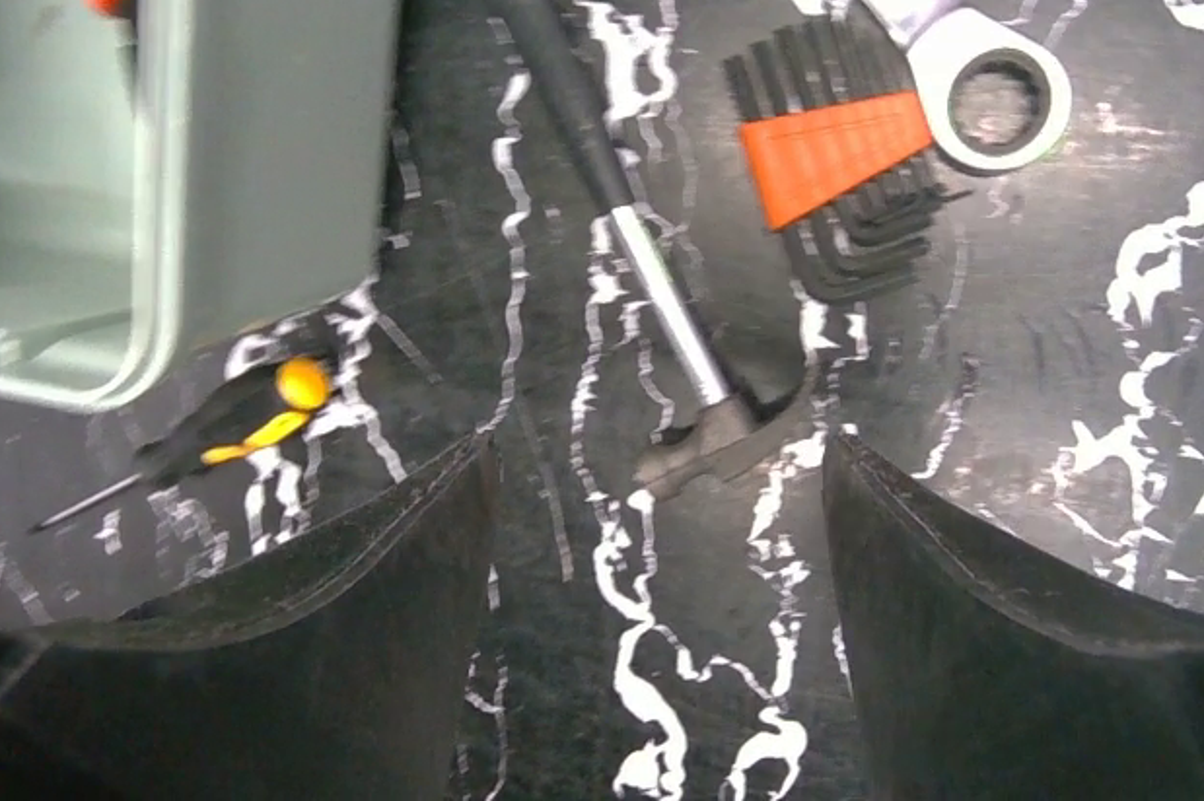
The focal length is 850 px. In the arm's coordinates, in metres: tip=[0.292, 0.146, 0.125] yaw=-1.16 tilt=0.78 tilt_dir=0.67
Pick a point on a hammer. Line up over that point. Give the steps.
Hammer: at (732, 440)
Going straight down, the gripper lands at: (746, 359)
Offset right in the image ≈ -0.002 m
Offset up in the image ≈ -0.022 m
Image right, in the arm's axes = (cos(yaw), sin(yaw)) = (cos(-1.16), sin(-1.16)) = (0.399, -0.917)
Image up, in the arm's axes = (-sin(yaw), cos(yaw)) = (0.917, 0.399)
Move = offset right × image right + offset up × image up = -0.002 × (0.399, -0.917) + (-0.022) × (0.917, 0.399) = (-0.021, -0.007) m
Goal = tip + move = (0.292, 0.146) + (-0.021, -0.007) = (0.271, 0.139) m
Distance to move = √((-0.021)² + (-0.007)²) = 0.022 m
Lined up to begin with (within 0.02 m)? 0.022 ≥ 0.02, so no
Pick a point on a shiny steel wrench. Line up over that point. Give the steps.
Shiny steel wrench: at (956, 43)
Going straight down, the gripper lands at: (746, 359)
Offset right in the image ≈ 0.056 m
Offset up in the image ≈ 0.089 m
Image right, in the arm's axes = (cos(yaw), sin(yaw)) = (cos(-1.16), sin(-1.16)) = (0.399, -0.917)
Image up, in the arm's axes = (-sin(yaw), cos(yaw)) = (0.917, 0.399)
Move = offset right × image right + offset up × image up = 0.056 × (0.399, -0.917) + 0.089 × (0.917, 0.399) = (0.104, -0.016) m
Goal = tip + move = (0.292, 0.146) + (0.104, -0.016) = (0.396, 0.130) m
Distance to move = √(0.104² + (-0.016)²) = 0.105 m
Lined up to begin with (within 0.02 m)? 0.105 ≥ 0.02, so no
